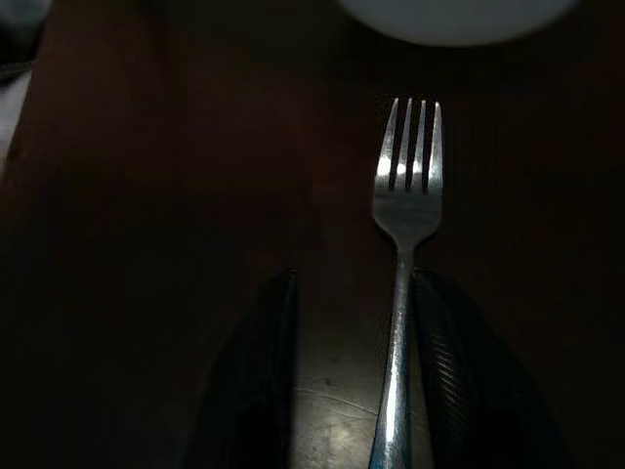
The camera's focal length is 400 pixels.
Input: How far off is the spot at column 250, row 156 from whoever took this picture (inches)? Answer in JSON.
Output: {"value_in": 5.6}
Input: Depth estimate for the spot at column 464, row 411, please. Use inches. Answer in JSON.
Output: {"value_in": 2.7}
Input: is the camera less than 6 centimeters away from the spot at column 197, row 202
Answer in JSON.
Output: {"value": false}
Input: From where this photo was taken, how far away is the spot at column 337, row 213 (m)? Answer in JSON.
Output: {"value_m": 0.127}
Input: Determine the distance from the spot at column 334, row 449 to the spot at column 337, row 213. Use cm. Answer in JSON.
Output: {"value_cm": 6.7}
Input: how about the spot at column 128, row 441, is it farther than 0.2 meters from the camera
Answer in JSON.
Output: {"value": false}
